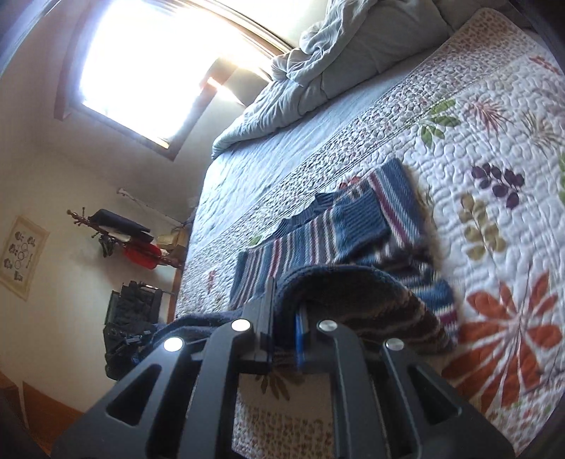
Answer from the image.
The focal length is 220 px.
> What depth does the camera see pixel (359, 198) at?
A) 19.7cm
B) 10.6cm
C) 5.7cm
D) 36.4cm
D
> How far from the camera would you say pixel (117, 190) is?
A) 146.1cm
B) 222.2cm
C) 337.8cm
B
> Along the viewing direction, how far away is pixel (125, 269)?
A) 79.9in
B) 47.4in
A
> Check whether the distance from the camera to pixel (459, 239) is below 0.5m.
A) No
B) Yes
B
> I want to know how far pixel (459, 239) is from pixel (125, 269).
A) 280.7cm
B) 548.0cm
A
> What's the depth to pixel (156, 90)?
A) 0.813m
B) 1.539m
B
